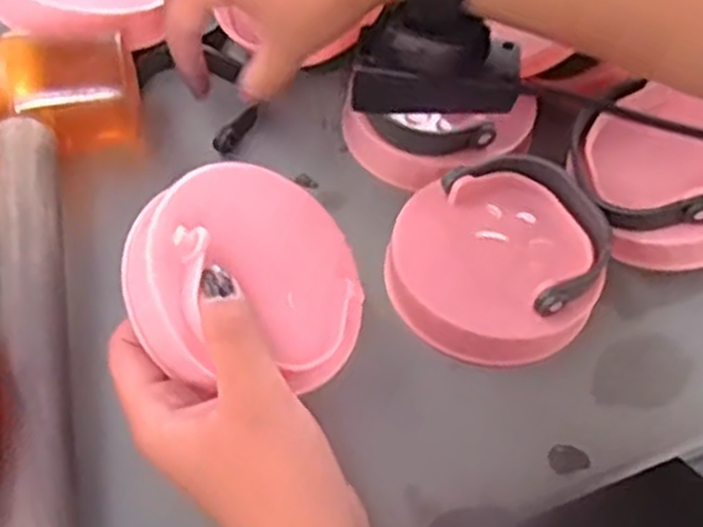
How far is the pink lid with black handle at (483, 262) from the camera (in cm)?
37.3
